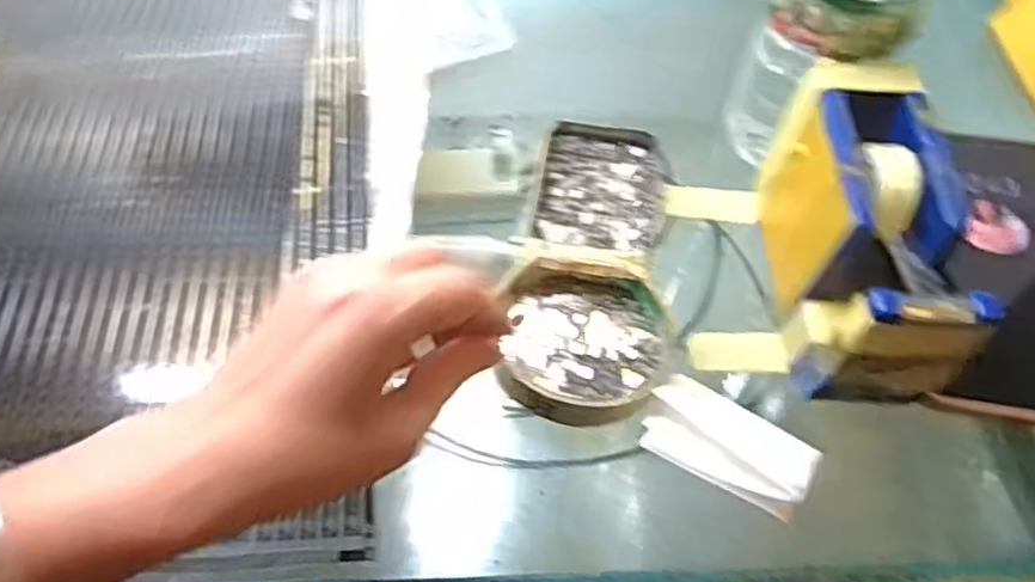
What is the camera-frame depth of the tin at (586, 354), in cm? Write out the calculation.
Opposite edges: (501, 343), (673, 343)
Real span across the line of sight ~ 8.0 cm
Span in the image = 673 - 501 = 172 px
Focal length ~ 790 px
Depth = focal length * real span / span in the image = 790 * 8.0 / 172 = 36.7 cm
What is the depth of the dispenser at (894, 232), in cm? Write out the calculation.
Opposite edges: (833, 62), (911, 403)
Real span across the line of sight ~ 15.1 cm
Span in the image = sqrt((911 - 833)**2 + (403 - 62)**2) = 350 px
Depth = focal length * real span / span in the image = 790 * 15.1 / 350 = 34.1 cm
